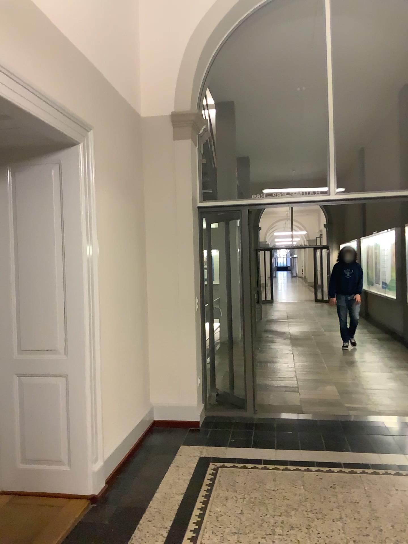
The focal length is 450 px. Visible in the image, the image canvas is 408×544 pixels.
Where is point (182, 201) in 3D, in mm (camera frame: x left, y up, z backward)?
(194, 613, -4320)

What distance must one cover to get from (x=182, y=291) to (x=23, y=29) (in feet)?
8.47

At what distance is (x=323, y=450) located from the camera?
366cm

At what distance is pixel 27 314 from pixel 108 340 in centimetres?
62

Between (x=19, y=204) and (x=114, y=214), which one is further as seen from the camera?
(x=114, y=214)

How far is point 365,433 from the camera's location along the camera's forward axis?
13.1ft

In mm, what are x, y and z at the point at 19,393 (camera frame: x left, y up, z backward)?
(1241, -857, -3051)

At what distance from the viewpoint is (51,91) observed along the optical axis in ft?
8.32

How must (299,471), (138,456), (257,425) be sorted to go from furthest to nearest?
1. (257,425)
2. (138,456)
3. (299,471)

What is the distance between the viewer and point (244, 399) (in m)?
4.69

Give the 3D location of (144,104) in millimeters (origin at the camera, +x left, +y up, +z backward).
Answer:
(574, 1587, -4434)

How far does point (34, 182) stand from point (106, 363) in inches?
53.9

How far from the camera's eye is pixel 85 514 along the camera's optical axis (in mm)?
2805

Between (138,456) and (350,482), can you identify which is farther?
(138,456)

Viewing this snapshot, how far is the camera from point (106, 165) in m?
3.41

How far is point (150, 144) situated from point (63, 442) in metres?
2.79

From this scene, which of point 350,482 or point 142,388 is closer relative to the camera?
point 350,482

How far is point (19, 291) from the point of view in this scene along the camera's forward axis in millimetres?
3049

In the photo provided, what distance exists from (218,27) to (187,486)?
157 inches

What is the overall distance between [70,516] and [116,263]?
1755 millimetres

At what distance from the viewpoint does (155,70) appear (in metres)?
4.40

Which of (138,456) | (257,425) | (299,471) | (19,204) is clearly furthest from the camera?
(257,425)

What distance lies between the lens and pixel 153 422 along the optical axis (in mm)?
4402
